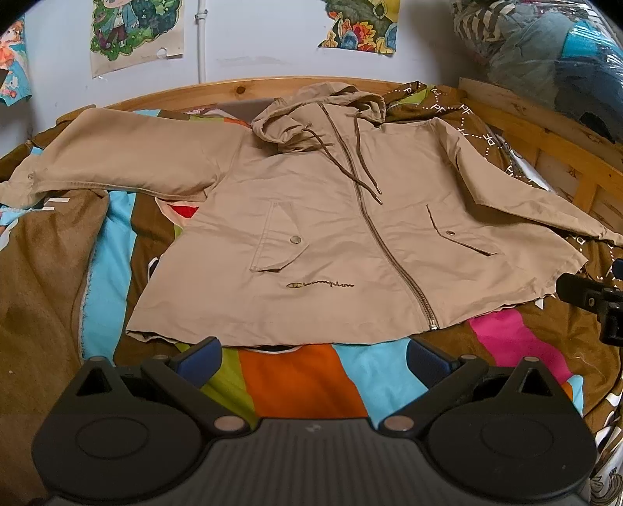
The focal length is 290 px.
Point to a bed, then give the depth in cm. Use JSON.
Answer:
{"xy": [296, 389], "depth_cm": 21.8}

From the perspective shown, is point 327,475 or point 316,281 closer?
point 327,475

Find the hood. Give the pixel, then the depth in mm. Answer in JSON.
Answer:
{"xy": [312, 113], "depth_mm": 567}

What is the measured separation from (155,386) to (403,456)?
2.83 inches

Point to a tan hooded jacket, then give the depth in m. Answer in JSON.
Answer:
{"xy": [331, 249], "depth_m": 0.398}

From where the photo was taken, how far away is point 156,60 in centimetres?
51.4

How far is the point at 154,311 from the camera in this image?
0.854 feet

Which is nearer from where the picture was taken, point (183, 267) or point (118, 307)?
point (118, 307)

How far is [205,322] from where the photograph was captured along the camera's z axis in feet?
0.884

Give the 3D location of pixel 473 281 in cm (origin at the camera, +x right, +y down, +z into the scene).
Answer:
(20.8, 1.7, 34.1)

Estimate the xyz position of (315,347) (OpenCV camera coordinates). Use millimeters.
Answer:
(0, 73, 261)

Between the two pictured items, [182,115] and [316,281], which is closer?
[316,281]

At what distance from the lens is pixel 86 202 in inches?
11.33

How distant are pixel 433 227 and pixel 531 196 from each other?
0.270 m

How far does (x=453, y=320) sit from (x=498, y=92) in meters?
0.754

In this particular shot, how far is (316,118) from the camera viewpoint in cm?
56.9

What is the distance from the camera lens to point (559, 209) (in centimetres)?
41.2

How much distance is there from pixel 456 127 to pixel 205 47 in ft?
2.207

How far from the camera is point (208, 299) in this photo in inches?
11.51

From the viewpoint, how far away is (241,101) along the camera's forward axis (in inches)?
24.12
